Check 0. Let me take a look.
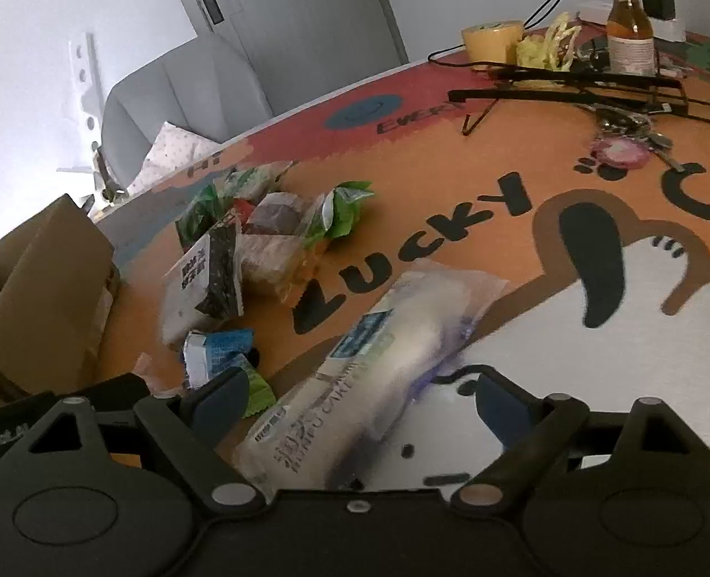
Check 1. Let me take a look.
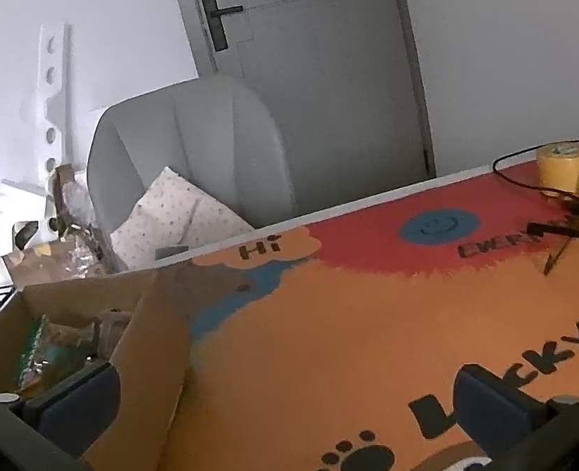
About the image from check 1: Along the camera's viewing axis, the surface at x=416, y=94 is 2114 millimetres out.
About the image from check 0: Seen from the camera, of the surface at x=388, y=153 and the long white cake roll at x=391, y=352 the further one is the surface at x=388, y=153.
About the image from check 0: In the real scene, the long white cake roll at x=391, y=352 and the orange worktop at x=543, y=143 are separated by 226 millimetres, point to point.
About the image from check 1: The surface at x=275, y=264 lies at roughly 611 millimetres from the camera.
